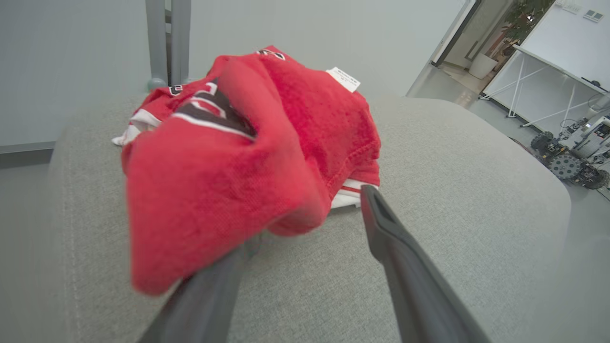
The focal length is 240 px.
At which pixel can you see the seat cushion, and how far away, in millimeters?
(452,190), 343 millimeters

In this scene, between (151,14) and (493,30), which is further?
(493,30)

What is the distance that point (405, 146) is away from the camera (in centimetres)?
38.6

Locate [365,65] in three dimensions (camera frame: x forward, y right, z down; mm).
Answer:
(852, 224, -388)

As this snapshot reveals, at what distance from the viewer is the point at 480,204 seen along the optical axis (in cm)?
34.7

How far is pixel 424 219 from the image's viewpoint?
275 millimetres

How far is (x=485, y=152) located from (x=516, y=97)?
3.51m

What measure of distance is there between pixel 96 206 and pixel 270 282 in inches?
6.31

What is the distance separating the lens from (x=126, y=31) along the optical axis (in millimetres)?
443

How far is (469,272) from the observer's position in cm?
24.6

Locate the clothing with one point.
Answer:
(228, 181)

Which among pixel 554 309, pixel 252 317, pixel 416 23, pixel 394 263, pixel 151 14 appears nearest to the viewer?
pixel 394 263

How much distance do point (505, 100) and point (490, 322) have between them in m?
3.93

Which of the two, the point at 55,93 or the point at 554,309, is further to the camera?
the point at 55,93

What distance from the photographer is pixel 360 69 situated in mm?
855

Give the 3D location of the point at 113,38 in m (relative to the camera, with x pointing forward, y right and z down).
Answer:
(0.440, -0.375, -0.259)

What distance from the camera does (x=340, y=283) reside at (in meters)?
0.19

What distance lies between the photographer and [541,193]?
50.1cm

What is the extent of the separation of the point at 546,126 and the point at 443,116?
11.139 feet
